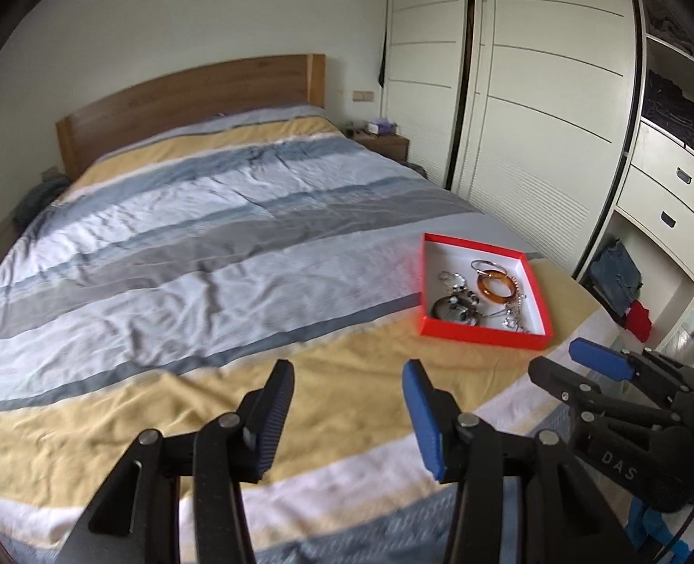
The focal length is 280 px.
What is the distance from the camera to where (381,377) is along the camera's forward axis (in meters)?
0.321

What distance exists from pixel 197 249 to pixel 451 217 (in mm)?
565

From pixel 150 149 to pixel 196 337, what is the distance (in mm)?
1302

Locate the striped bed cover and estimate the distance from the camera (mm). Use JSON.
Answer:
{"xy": [205, 239], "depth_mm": 537}

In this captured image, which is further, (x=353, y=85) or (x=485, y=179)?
(x=353, y=85)

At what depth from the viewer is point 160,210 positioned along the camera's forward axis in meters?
0.671

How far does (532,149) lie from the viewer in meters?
0.975

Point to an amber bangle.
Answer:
[496,287]

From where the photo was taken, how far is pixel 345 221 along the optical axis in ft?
1.915

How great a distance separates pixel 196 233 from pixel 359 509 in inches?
23.34

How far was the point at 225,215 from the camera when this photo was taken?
620 mm

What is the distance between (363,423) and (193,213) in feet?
2.123

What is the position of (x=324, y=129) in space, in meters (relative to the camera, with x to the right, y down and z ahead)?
(-0.121, -0.812, 1.356)

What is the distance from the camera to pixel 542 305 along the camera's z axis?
14.75 inches

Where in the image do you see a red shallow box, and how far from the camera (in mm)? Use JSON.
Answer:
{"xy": [485, 337], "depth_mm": 349}

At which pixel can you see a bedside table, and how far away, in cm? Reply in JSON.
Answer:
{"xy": [381, 142], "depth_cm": 169.9}

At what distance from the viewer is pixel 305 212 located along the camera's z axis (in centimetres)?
62.2

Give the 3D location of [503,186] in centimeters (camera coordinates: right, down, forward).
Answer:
(77.7, -48.4, 121.0)

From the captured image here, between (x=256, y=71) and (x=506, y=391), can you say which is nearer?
(x=506, y=391)

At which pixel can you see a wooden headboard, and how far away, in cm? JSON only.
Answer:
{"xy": [191, 92], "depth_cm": 124.8}

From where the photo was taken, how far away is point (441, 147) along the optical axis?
1512 millimetres

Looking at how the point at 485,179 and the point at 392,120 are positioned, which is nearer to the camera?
the point at 485,179

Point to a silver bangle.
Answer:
[489,265]
